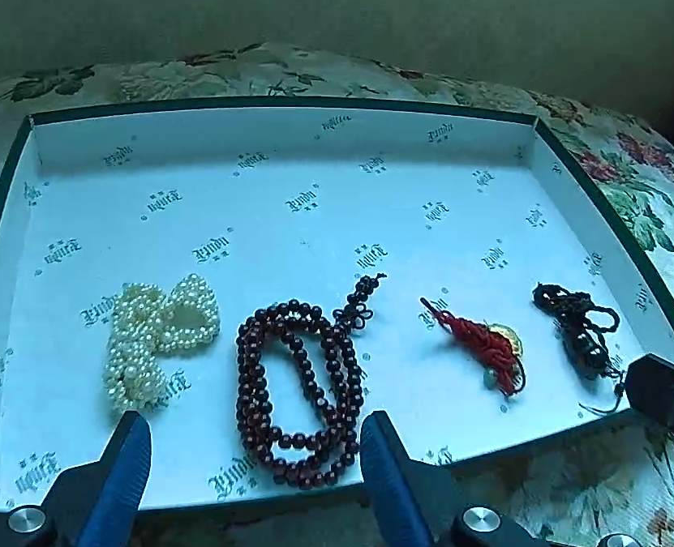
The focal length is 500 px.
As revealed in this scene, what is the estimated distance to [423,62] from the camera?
52.4 centimetres

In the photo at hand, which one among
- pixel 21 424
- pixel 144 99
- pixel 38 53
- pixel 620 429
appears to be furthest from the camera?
pixel 38 53

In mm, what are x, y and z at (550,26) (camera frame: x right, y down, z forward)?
(272, -301, 522)

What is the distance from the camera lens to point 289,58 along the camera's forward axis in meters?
0.39

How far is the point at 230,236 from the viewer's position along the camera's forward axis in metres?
0.24

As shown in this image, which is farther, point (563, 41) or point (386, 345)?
point (563, 41)

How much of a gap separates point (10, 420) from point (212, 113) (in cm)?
18.9

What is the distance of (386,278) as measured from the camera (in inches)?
9.45

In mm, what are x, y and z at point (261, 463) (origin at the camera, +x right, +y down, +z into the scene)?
(-25, 65, 161)

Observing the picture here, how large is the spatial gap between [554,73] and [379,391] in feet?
1.82

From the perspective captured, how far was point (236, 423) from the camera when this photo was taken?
0.18m

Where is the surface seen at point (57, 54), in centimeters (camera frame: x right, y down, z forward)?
(-25.4, -21.4, 38.6)

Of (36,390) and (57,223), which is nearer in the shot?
(36,390)

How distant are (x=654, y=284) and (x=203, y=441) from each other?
24.7 centimetres

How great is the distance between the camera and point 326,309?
220 millimetres

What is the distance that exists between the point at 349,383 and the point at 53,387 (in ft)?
0.38

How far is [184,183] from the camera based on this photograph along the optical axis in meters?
0.26

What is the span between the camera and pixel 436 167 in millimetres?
313

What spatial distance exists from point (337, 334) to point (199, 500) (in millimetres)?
86

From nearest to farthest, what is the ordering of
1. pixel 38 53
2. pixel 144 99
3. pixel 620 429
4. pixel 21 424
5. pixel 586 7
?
pixel 21 424 → pixel 620 429 → pixel 144 99 → pixel 38 53 → pixel 586 7

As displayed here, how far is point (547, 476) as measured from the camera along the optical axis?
0.623 feet

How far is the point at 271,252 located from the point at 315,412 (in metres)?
0.08

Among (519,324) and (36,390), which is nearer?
(36,390)
